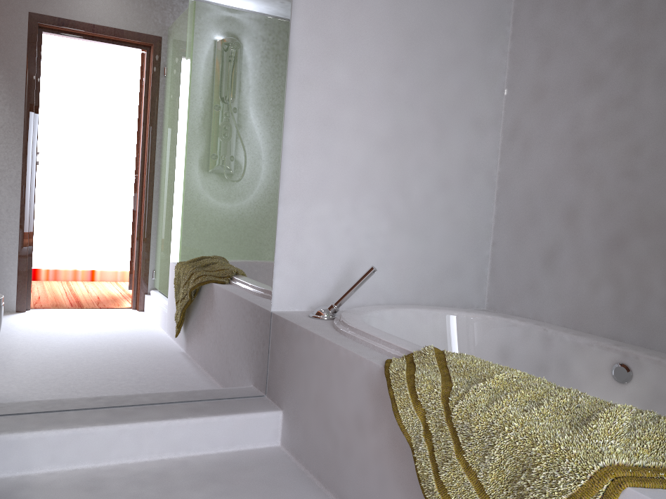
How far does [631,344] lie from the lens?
2172 millimetres

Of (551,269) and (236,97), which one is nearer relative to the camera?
(236,97)

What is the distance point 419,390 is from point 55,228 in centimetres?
127

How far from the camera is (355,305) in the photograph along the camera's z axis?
253cm

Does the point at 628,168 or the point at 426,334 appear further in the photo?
the point at 426,334

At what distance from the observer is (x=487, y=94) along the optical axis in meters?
2.73

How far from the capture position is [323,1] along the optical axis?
92.2 inches

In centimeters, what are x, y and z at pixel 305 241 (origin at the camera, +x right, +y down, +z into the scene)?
(-11, -3, 240)

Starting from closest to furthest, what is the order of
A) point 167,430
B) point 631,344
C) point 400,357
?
point 400,357 < point 167,430 < point 631,344

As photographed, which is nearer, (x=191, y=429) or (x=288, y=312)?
(x=191, y=429)

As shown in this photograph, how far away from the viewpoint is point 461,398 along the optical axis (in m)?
1.33

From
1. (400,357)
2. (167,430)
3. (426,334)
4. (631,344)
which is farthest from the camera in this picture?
(426,334)

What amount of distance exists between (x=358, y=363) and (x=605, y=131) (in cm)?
131

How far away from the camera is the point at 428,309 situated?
2508 mm

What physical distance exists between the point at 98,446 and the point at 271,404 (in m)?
0.61

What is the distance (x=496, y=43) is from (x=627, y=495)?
7.16 ft

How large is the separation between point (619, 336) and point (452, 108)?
1130mm

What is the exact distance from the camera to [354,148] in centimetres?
246

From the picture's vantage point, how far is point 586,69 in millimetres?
2385

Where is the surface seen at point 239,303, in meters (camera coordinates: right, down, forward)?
(-0.34, 0.20, 2.28)

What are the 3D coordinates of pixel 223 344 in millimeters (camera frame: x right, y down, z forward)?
(-397, 347, 2263)

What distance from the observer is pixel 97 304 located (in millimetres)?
2053

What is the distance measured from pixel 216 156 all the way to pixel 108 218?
42 cm
